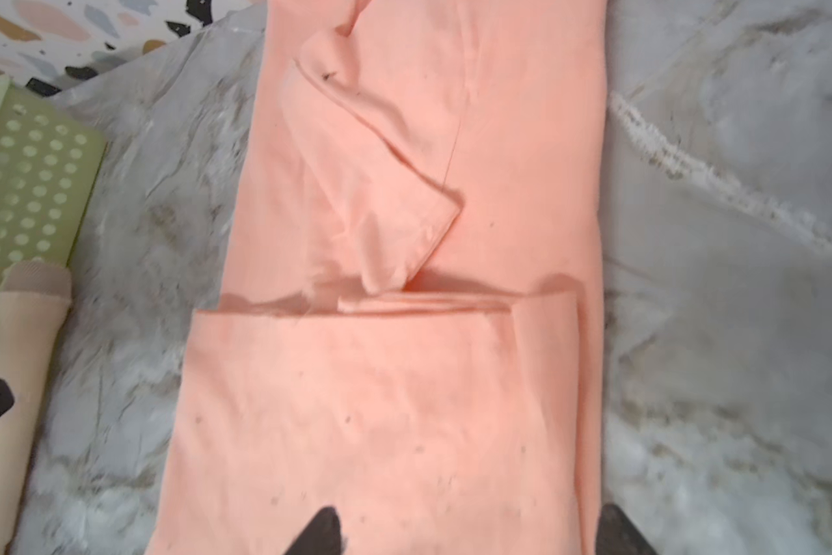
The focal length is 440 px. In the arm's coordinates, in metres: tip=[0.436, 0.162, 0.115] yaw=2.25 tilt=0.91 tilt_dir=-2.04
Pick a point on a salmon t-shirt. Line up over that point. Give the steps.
Salmon t-shirt: pixel (393, 356)
Where the gripper would land: (566, 491)
Error right in the image ≈ -0.078 m
Error up in the image ≈ 0.053 m
Image right, in the arm's axes = (cos(yaw), sin(yaw)) = (cos(2.25), sin(2.25)) = (-0.628, 0.778)
Image up, in the arm's axes = (-sin(yaw), cos(yaw)) = (-0.778, -0.628)
Move = error right * image right + error up * image up = -0.078 * (-0.628, 0.778) + 0.053 * (-0.778, -0.628) = (0.008, -0.094) m
Target = tip + move = (0.436, 0.162) + (0.008, -0.094) = (0.444, 0.068) m
Distance to move = sqrt(0.008^2 + (-0.094)^2) = 0.094 m
Lined up before moving (within 0.02 m)? 0.094 >= 0.02, so no
